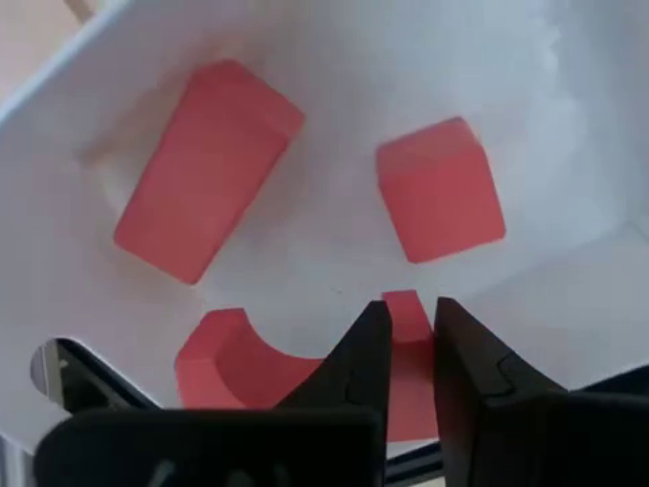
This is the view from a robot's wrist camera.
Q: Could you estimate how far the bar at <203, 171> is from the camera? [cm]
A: 12.9 cm
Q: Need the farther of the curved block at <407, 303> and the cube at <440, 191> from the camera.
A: the cube
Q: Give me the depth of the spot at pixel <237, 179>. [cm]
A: 13.0 cm
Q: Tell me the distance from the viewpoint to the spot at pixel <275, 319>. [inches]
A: 7.5 in
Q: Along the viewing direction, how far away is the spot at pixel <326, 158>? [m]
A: 0.152 m
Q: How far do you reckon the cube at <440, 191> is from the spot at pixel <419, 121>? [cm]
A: 3.2 cm
